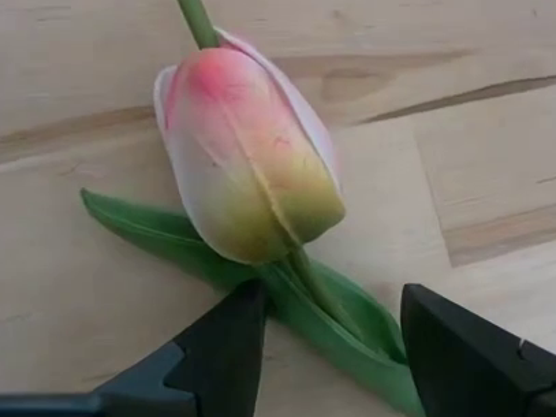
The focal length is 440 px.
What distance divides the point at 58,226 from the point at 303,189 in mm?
60

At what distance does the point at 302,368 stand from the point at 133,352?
0.132 ft

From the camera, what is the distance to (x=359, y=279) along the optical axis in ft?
0.376

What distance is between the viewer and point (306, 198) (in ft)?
0.281

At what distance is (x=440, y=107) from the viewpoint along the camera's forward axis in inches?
5.04

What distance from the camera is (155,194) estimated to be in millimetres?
110

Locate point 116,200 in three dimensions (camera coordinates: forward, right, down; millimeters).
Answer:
(108, -39, -2)

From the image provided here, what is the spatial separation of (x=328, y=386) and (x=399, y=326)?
2.4 cm

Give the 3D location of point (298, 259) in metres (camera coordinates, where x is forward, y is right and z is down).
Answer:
(0.104, 0.005, 0.012)

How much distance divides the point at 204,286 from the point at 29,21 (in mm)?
78

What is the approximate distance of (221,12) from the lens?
0.121 metres

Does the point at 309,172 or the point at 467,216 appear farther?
the point at 467,216

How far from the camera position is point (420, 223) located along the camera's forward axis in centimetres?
12.1

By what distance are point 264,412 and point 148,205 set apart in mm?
57

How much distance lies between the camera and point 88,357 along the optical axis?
101 millimetres

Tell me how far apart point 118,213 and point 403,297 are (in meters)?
0.070

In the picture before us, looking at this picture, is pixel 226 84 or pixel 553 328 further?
pixel 553 328

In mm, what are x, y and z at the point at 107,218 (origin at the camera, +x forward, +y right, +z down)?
(106, -40, 2)

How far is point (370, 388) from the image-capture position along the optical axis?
0.350 ft

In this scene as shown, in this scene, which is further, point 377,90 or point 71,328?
point 377,90

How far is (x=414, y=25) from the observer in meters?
0.131
